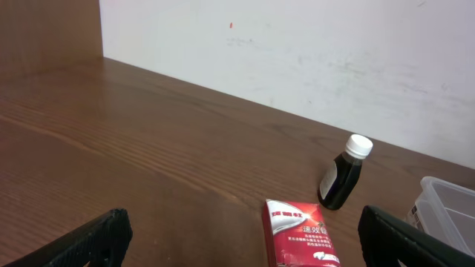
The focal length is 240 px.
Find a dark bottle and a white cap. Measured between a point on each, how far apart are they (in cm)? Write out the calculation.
Dark bottle: at (342, 175), depth ≈ 32.8 cm
White cap: at (358, 144), depth ≈ 30.8 cm
Difference across the image ≈ 4.5 cm
Depth difference = 32.8 - 30.8 = 2.0 cm
Distance = √(difference across the image² + depth difference²) = √(4.5² + 2.0²) = 4.9 cm
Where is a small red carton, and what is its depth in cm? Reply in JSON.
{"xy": [299, 243], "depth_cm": 24.8}
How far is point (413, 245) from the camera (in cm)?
6.4
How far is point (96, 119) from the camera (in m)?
0.425
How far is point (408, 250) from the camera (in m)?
0.064
